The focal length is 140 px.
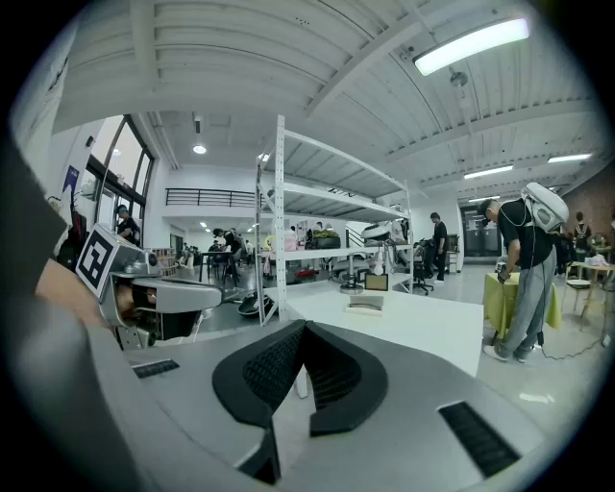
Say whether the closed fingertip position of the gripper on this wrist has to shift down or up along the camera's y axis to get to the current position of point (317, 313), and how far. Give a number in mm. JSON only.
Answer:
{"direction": "down", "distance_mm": 249}

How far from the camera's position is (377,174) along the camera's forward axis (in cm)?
141.8

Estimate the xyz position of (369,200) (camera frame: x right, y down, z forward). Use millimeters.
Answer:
(1057, -770, 2307)

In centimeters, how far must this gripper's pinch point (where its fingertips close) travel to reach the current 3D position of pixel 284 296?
74.5

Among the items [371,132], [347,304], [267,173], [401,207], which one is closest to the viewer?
[347,304]

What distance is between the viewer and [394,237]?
158.8 cm

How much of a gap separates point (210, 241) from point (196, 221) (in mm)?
1088

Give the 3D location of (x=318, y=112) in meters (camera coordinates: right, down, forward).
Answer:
(0.152, -1.838, 1.593)

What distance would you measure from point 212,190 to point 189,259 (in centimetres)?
305.4

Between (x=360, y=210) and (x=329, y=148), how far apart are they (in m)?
0.72

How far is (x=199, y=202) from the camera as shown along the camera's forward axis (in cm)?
523.8

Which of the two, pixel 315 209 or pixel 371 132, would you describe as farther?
pixel 371 132

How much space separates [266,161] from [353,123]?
1.63 m

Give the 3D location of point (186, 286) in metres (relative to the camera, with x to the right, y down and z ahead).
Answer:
(-0.132, 0.045, 0.128)

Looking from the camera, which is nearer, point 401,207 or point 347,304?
point 347,304

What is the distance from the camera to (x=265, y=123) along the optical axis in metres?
3.32

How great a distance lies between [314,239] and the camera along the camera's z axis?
144.7cm

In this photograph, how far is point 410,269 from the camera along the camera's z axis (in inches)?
72.00

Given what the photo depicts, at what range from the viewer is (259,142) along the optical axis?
13.736 feet

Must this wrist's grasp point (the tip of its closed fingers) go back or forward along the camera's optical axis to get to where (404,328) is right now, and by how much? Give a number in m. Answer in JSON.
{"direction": "forward", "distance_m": 0.304}

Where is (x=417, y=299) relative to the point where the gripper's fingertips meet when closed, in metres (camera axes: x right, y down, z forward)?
(0.577, 0.227, 0.514)

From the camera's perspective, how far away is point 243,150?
4532 millimetres

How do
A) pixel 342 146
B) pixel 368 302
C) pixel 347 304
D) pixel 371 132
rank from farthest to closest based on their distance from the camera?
1. pixel 342 146
2. pixel 371 132
3. pixel 347 304
4. pixel 368 302

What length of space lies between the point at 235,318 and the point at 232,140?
17.293 feet

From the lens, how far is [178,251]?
4912mm

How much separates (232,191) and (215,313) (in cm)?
566.5

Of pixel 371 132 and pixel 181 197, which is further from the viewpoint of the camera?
pixel 181 197
